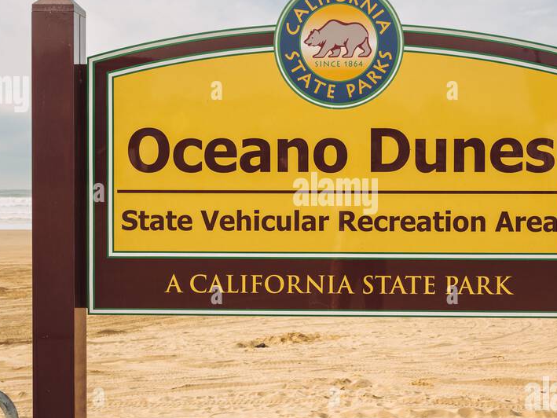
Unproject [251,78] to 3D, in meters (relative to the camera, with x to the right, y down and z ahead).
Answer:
(-0.16, -0.84, 3.71)

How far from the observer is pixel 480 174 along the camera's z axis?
353cm

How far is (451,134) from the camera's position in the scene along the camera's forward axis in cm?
355

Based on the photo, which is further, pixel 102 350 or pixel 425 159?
pixel 102 350

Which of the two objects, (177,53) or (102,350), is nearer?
(177,53)

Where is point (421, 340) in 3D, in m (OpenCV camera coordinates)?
(2.57, 2.36, 9.90)

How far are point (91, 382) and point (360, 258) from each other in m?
5.98

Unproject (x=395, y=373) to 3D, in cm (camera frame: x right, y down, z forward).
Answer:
(171, 240, 807)

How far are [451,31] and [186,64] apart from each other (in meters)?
1.71

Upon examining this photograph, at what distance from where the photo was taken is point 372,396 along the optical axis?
708 cm

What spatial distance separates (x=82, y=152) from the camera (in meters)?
3.74

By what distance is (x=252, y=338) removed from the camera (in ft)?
33.6

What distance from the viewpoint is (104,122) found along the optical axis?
3745mm

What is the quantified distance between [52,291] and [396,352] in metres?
6.79

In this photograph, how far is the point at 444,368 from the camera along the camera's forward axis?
827 centimetres

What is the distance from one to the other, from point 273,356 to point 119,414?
113 inches

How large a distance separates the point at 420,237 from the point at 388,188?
38cm

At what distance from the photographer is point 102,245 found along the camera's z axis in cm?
371

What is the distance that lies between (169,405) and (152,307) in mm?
3978

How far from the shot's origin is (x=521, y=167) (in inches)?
137

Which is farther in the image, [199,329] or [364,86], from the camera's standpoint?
[199,329]
